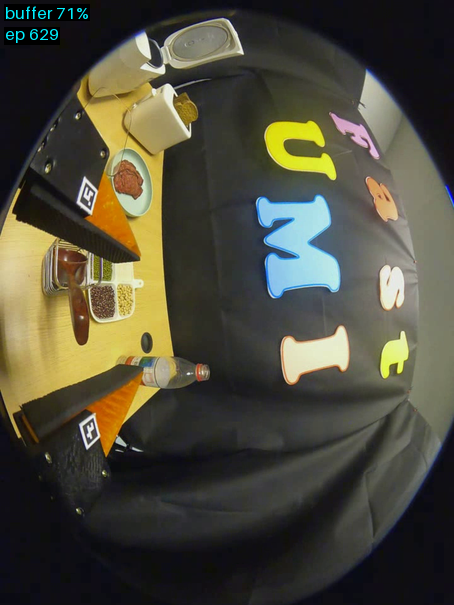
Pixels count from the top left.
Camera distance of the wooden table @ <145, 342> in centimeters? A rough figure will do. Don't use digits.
forty-seven centimetres
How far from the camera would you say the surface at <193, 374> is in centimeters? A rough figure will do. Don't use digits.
thirty-four centimetres
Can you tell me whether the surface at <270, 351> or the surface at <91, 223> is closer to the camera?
the surface at <91, 223>
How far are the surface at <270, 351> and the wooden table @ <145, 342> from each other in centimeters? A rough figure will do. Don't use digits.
forty-four centimetres
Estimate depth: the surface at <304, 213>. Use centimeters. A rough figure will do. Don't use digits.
sixty-one centimetres
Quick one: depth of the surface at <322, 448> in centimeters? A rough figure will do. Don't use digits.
fifty-five centimetres
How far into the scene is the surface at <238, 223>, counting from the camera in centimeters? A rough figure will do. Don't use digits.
sixty-four centimetres
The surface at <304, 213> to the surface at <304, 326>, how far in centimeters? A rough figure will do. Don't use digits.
thirty-nine centimetres
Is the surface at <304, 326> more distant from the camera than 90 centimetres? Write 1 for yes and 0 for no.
0
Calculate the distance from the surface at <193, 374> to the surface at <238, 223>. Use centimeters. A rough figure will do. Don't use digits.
fifty-one centimetres
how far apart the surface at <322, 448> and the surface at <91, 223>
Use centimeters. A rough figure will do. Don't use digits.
ninety-one centimetres
